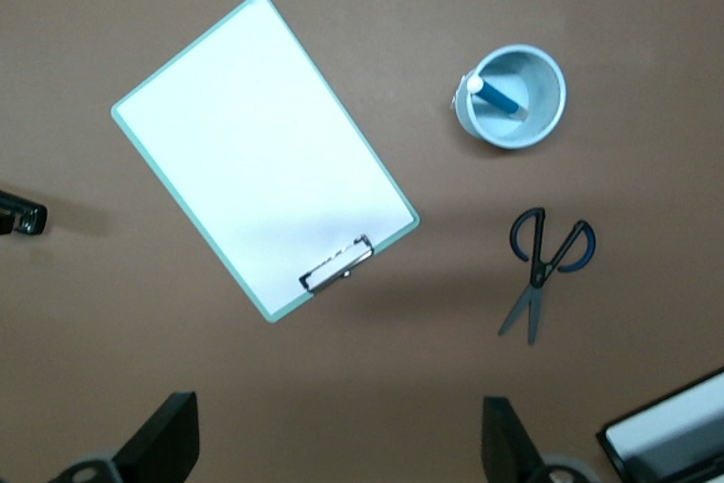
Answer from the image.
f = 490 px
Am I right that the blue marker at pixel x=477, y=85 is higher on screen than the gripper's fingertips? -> Yes
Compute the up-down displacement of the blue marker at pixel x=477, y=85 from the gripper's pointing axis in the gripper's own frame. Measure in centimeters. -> Up by 15.5 cm
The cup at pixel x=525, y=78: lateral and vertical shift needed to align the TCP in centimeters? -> Right by 17.2 cm, up by 18.0 cm
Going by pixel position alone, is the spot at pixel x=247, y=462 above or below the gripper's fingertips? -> Below
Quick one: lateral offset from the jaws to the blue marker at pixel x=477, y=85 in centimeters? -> Right by 10.1 cm
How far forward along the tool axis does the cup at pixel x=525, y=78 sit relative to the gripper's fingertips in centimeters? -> 36.7 cm
